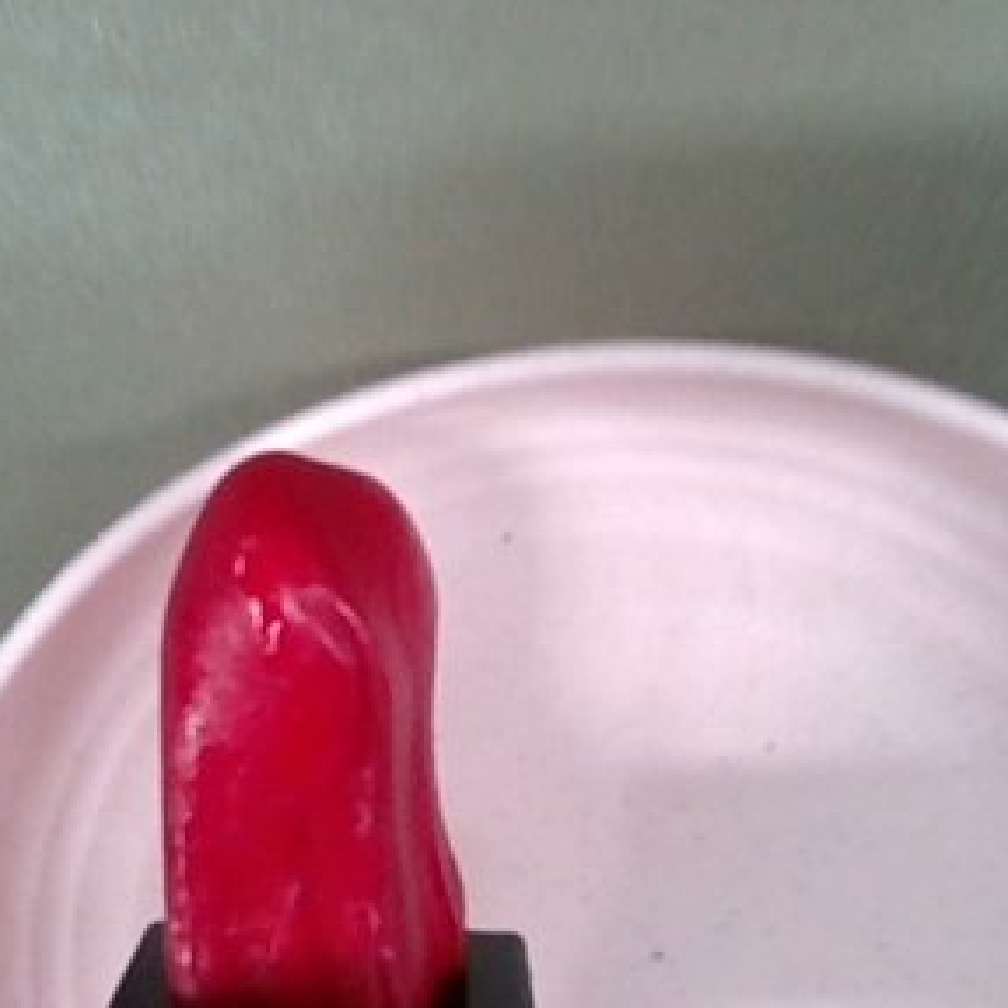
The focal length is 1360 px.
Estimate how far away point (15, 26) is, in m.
0.170
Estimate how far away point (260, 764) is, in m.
0.123
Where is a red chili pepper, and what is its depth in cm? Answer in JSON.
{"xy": [316, 932], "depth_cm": 12.3}
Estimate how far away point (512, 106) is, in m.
0.167
